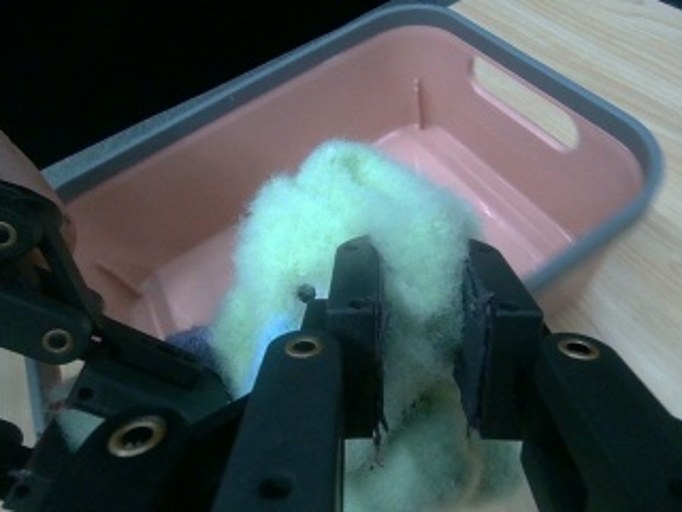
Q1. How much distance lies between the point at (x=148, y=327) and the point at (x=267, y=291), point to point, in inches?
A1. 8.4 in

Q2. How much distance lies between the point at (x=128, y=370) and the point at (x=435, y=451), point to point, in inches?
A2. 2.4 in

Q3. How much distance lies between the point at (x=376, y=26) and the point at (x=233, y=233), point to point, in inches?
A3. 6.3 in

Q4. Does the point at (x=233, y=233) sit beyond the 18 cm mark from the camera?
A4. yes

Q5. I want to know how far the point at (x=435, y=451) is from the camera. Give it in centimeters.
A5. 9.3 cm

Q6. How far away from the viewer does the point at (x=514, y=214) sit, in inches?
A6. 10.9 in

